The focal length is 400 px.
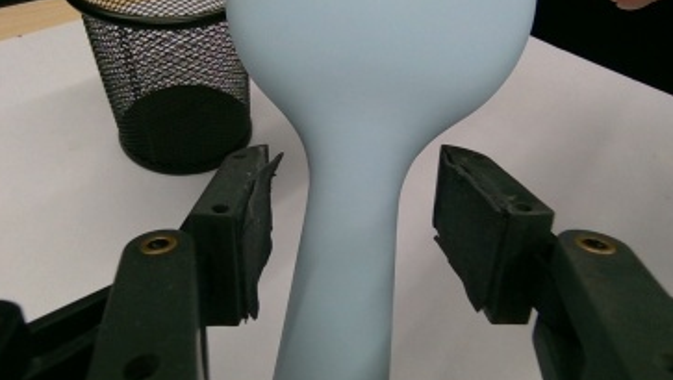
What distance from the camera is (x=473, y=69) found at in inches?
3.53

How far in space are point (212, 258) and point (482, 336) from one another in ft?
0.55

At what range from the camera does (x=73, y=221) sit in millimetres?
208

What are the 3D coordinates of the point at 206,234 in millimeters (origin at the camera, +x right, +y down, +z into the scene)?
(-24, 8, 74)

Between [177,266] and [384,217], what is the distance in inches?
1.84

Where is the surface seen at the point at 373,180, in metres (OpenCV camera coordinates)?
(0.008, -0.002, 0.092)

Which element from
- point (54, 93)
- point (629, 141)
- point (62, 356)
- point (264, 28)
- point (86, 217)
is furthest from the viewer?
point (629, 141)

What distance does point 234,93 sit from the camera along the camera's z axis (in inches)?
8.63

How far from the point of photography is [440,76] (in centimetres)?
8.8

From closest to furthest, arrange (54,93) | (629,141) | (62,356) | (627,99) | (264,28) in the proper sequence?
1. (62,356)
2. (264,28)
3. (54,93)
4. (629,141)
5. (627,99)

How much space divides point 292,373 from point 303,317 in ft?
0.04

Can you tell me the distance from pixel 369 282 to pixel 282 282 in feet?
0.40

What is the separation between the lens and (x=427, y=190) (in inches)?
10.24

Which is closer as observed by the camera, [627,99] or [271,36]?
[271,36]

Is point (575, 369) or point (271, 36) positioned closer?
point (575, 369)

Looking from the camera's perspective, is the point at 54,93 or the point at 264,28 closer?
the point at 264,28

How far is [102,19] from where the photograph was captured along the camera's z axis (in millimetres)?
165

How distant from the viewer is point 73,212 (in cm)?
21.1

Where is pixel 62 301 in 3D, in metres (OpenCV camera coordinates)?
(-0.125, 0.051, 0.180)

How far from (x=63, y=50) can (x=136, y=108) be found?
0.16 metres

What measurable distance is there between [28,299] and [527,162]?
0.31 meters

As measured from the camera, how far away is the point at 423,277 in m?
0.22

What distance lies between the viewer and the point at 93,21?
0.17 meters
